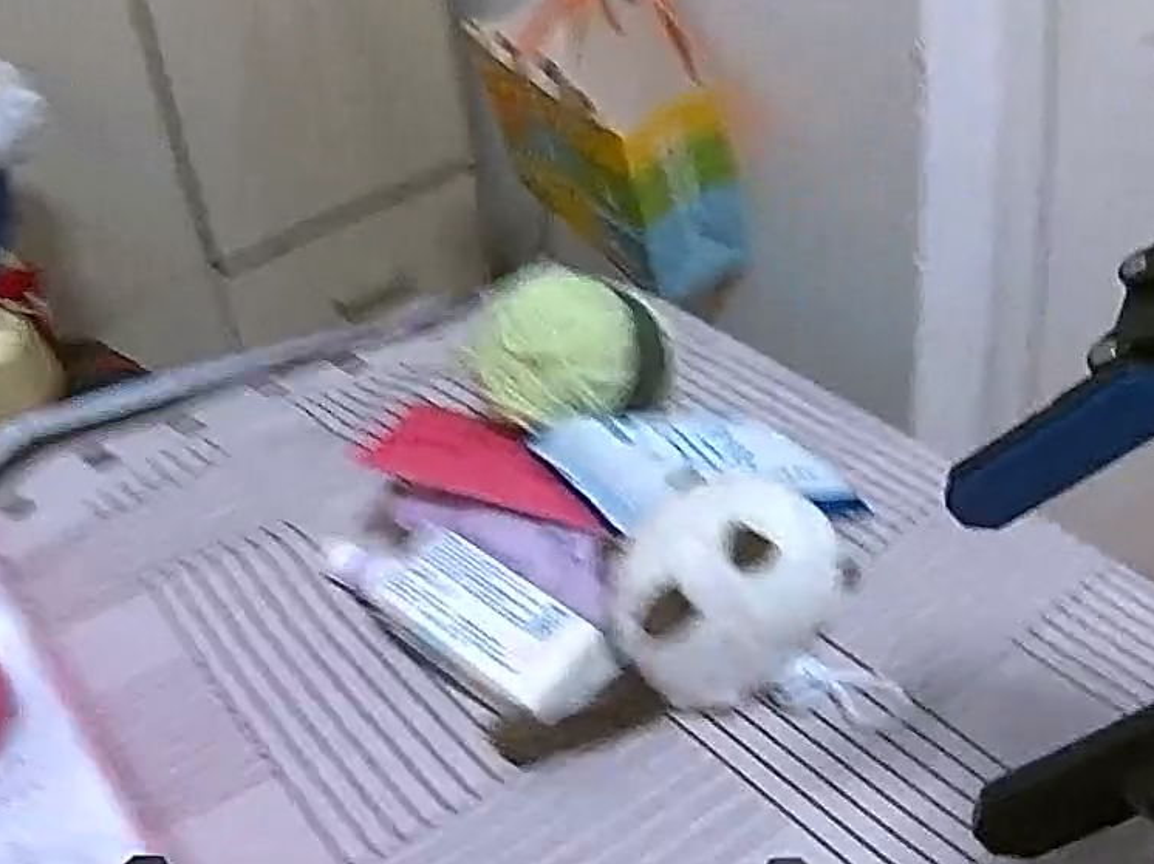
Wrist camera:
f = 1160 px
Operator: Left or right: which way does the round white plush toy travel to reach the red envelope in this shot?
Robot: left
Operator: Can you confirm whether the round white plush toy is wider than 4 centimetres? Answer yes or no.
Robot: Yes
